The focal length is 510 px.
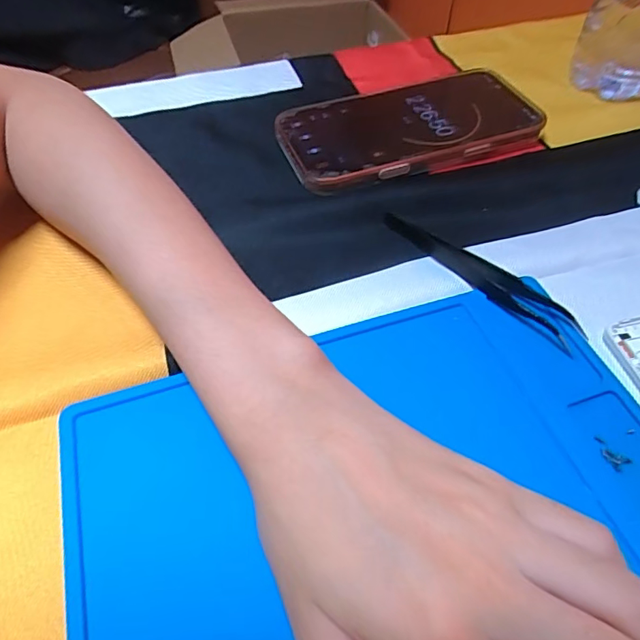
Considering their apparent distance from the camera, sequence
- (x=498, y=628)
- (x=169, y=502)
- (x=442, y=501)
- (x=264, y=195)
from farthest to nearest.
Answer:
(x=264, y=195) → (x=169, y=502) → (x=442, y=501) → (x=498, y=628)

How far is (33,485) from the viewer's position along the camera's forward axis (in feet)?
0.637

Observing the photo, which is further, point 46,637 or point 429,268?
point 429,268

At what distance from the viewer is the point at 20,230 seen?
279mm

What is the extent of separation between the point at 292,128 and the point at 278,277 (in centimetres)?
12.6

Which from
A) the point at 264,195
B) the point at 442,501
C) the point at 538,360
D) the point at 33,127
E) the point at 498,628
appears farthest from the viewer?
the point at 264,195

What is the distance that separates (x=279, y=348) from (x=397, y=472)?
0.194 ft

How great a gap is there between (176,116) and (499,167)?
0.742 feet

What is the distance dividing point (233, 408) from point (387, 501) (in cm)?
5.8

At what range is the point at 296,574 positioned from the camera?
14.8cm

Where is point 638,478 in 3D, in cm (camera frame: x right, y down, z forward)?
(12.2, 6.1, 19.4)

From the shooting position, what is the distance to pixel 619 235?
278 millimetres

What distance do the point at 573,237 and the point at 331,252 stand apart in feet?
0.439

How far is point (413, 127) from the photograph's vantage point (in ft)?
1.061

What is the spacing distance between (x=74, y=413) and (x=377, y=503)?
13.5 centimetres

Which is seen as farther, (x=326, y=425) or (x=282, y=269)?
(x=282, y=269)

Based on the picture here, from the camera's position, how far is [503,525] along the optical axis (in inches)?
5.75

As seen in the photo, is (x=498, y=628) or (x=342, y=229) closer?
(x=498, y=628)

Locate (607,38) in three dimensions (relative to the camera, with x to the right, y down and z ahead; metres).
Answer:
(0.205, -0.200, 0.361)

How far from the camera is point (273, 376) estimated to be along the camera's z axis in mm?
174

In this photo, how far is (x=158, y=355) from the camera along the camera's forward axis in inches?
8.85

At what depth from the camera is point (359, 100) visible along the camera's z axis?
1.135 feet

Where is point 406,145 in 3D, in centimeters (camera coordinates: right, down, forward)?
(5.3, -10.7, 31.0)
